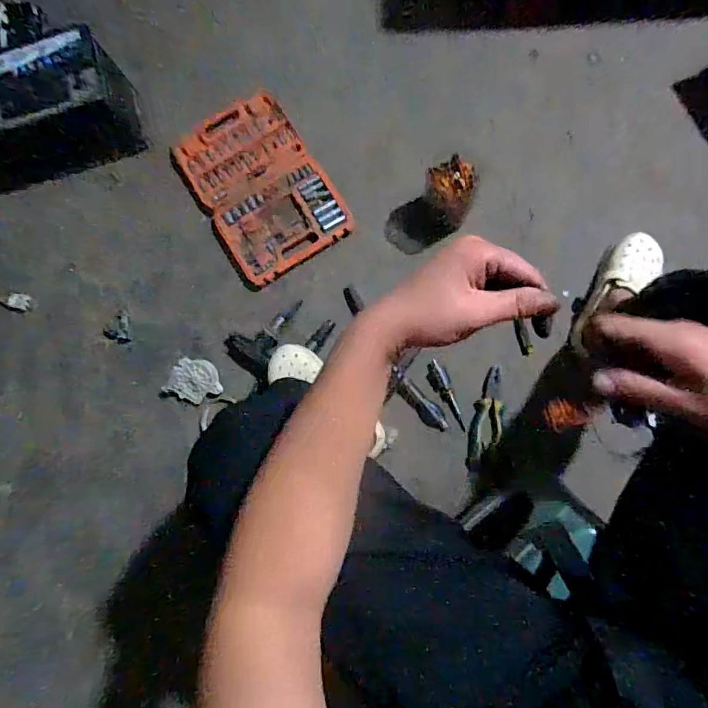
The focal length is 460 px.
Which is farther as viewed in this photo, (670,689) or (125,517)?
(125,517)

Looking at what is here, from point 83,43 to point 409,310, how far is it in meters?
0.968

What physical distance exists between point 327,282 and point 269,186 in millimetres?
236

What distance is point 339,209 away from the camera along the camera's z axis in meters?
0.947

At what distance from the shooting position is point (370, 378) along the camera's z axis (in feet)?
1.063

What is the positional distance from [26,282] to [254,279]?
0.496 meters

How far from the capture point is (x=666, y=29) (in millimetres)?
872

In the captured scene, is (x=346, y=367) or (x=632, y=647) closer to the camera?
(x=346, y=367)

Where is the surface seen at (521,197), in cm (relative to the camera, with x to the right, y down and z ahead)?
(34.4, -32.0, 93.1)

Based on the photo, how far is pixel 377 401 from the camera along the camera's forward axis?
13.22 inches

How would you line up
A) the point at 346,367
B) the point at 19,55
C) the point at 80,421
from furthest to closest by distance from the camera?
1. the point at 80,421
2. the point at 19,55
3. the point at 346,367

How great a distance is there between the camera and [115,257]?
1.027 m

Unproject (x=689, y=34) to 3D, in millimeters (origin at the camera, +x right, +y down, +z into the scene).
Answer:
(654, -621, 868)

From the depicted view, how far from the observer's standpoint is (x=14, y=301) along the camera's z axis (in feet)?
3.283

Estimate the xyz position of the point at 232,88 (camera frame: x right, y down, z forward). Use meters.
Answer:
(-0.260, -0.576, 1.015)

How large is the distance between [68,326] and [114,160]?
36.4 cm

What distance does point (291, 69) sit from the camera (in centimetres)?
99.0

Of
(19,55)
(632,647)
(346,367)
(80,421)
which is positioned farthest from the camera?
(80,421)

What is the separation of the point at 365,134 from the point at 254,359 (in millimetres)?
515

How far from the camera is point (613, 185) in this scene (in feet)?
3.110

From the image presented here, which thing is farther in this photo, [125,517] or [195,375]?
[125,517]

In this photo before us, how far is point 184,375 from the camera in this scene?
0.939m

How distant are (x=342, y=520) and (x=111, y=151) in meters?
0.984
